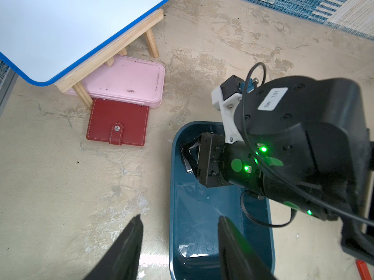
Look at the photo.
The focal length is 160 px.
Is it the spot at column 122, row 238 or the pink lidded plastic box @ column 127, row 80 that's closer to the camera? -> The spot at column 122, row 238.
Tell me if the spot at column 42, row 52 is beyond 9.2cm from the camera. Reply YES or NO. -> YES.
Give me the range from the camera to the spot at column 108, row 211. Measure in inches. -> 10.5in.
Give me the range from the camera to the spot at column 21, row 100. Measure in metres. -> 0.278m.
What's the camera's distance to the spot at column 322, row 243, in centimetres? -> 34.0cm.
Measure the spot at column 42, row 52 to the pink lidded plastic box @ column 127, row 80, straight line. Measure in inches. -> 5.0in.
